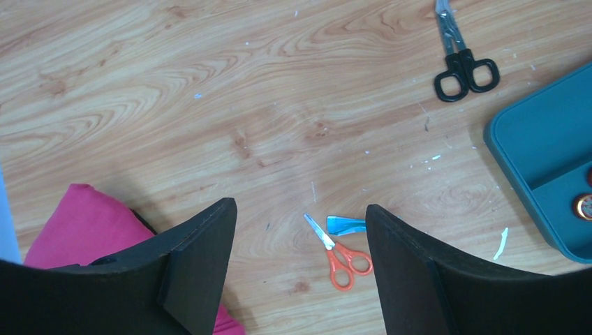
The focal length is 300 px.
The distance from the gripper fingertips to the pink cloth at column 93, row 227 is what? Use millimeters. 263 millimeters
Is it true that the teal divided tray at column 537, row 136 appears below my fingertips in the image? no
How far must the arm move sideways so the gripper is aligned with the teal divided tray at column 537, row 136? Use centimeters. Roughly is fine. 23 centimeters to the right
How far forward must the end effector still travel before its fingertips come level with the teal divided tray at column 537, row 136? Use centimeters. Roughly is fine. 14 centimeters
